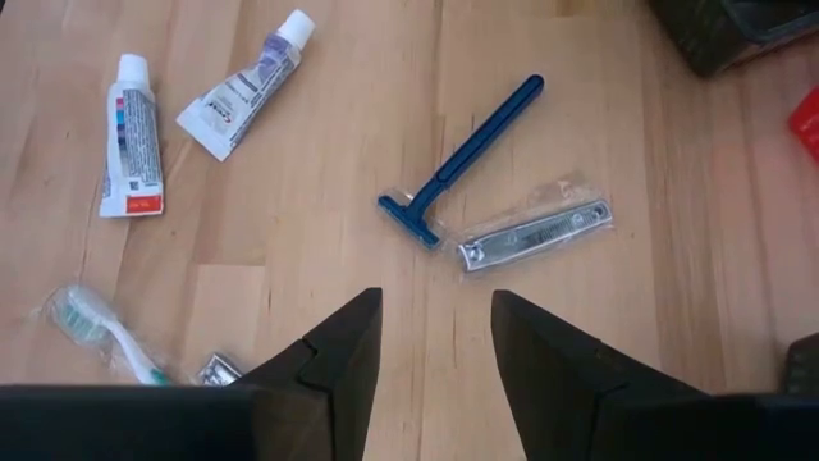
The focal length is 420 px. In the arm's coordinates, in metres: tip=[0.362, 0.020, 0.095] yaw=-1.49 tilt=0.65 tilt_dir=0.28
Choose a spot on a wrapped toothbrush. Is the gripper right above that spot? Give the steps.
Wrapped toothbrush: pixel (109, 331)
Spot straight below the gripper: (458, 326)
Offset right in the picture: about -0.190 m
Offset up in the picture: about -0.003 m
Picture right, in the arm's axes = (cos(yaw), sin(yaw)) = (cos(-1.49), sin(-1.49)) = (0.081, -0.997)
Picture up, in the arm's axes = (-sin(yaw), cos(yaw)) = (0.997, 0.081)
Move = offset right * picture right + offset up * picture up = -0.190 * (0.081, -0.997) + (-0.003) * (0.997, 0.081) = (-0.018, 0.189) m
Goal = tip + move = (0.362, 0.020) + (-0.018, 0.189) = (0.344, 0.209) m
Distance to move = sqrt((-0.018)^2 + 0.189^2) = 0.190 m
Lined up (within 0.02 m)? 0.190 >= 0.02, so no
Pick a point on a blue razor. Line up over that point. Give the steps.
Blue razor: pixel (467, 160)
Spot straight below the gripper: (458, 326)
Offset right in the picture: about 0.008 m
Offset up in the picture: about 0.084 m
Picture right, in the arm's axes = (cos(yaw), sin(yaw)) = (cos(-1.49), sin(-1.49)) = (0.081, -0.997)
Picture up, in the arm's axes = (-sin(yaw), cos(yaw)) = (0.997, 0.081)
Move = offset right * picture right + offset up * picture up = 0.008 * (0.081, -0.997) + 0.084 * (0.997, 0.081) = (0.084, -0.001) m
Goal = tip + move = (0.362, 0.020) + (0.084, -0.001) = (0.446, 0.019) m
Distance to move = sqrt(0.084^2 + (-0.001)^2) = 0.084 m
Lined up before moving (within 0.02 m)? 0.084 >= 0.02, so no
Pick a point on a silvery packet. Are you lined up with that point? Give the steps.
Silvery packet: pixel (531, 237)
Spot straight below the gripper: (458, 326)
Offset right in the picture: about 0.038 m
Offset up in the picture: about 0.043 m
Picture right, in the arm's axes = (cos(yaw), sin(yaw)) = (cos(-1.49), sin(-1.49)) = (0.081, -0.997)
Picture up, in the arm's axes = (-sin(yaw), cos(yaw)) = (0.997, 0.081)
Move = offset right * picture right + offset up * picture up = 0.038 * (0.081, -0.997) + 0.043 * (0.997, 0.081) = (0.046, -0.034) m
Goal = tip + move = (0.362, 0.020) + (0.046, -0.034) = (0.408, -0.014) m
Distance to move = sqrt(0.046^2 + (-0.034)^2) = 0.057 m
Lined up (within 0.02 m)? 0.057 >= 0.02, so no
